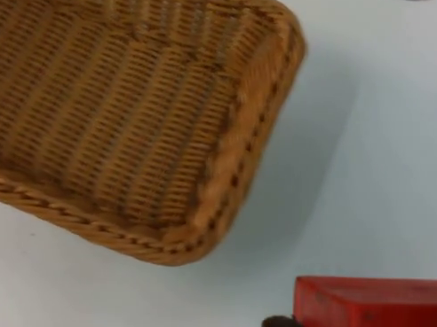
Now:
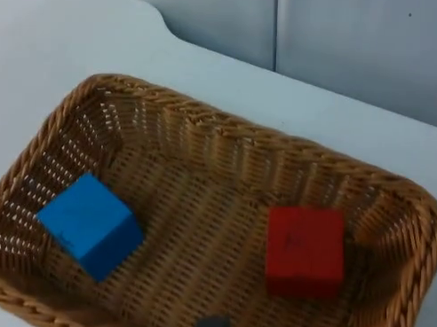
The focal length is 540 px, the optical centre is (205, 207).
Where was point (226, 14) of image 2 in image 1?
out of view
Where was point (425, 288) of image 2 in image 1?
[282, 97]
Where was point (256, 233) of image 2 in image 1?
[126, 68]
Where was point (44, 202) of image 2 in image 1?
out of view
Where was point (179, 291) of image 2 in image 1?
[48, 127]
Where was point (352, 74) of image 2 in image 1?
out of view
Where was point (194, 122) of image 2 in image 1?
out of view
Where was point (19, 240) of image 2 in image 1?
out of view
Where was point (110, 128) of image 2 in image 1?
out of view
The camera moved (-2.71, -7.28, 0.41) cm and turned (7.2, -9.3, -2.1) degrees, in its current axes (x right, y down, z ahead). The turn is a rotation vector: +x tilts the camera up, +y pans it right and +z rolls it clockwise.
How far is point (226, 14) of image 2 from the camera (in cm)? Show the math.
Match in image 1: out of view, so can't triangulate
Depth ≈ 50.2 cm
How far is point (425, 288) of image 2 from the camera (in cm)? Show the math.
Match in image 1: (282, 97)
Lens distortion: small
With the camera's turn undone = (282, 97) rotated by (-7.2, 9.3, 2.1) degrees = (375, 168)
Parallax in y = 168 − 288 = -120 px
Pixels from centre = 168 − 207 = -39 px
Depth = (focal length × move down − pixels from centre × move ahead) ÷ parallax = (540 × (-7.28) − (-39) × 0.41) ÷ (-120) = (-3931.2 − (-15.99)) ÷ (-120) = -3915.21 ÷ (-120) = 32.6 cm
